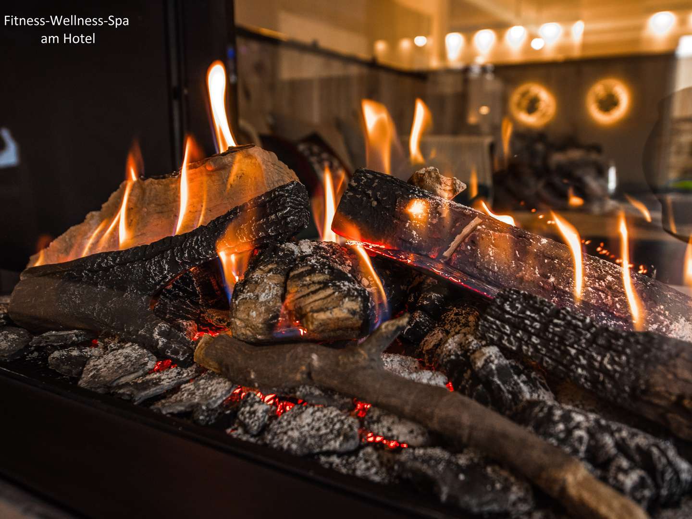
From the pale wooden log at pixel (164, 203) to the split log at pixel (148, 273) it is 0.100 m.
